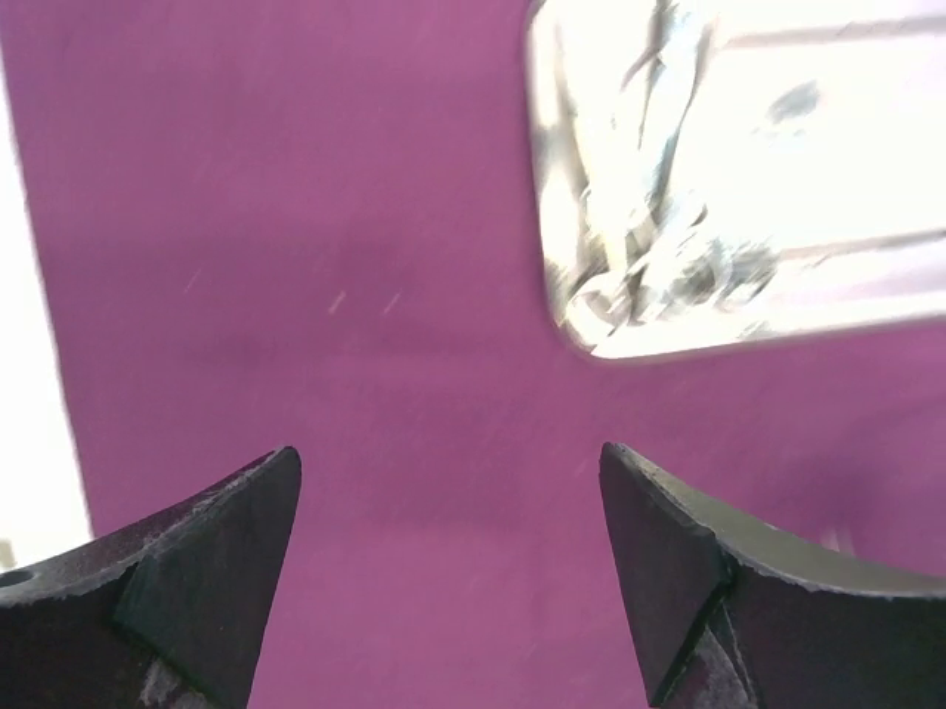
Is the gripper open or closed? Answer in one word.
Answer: Open
Is the tray at (858, 148) leftward or rightward of the gripper?
Answer: right
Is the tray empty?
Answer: No, there are some shiny, pale items in it.
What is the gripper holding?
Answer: The gripper isn't holding anything.
